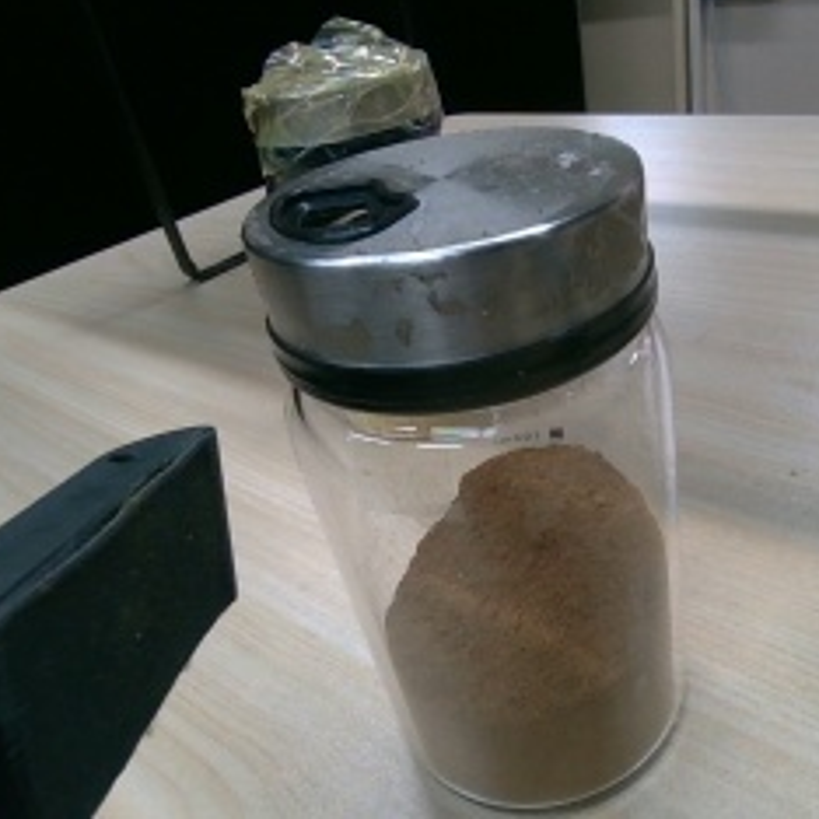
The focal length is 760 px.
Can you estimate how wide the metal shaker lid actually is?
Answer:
approximately 48 mm
